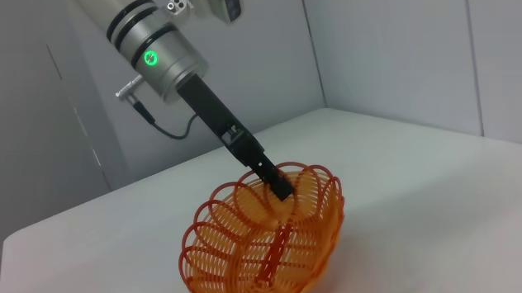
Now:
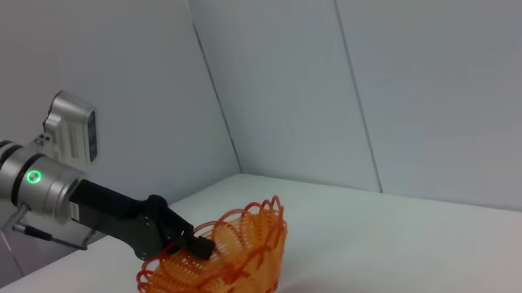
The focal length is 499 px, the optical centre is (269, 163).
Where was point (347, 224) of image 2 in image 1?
[443, 167]
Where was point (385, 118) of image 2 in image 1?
[501, 54]
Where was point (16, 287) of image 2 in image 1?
[109, 198]
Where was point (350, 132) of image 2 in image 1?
[456, 69]
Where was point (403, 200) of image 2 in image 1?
[508, 145]
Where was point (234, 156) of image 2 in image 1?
[320, 89]
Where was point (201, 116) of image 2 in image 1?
[290, 46]
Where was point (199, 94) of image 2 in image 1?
[290, 22]
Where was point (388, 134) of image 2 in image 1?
[502, 72]
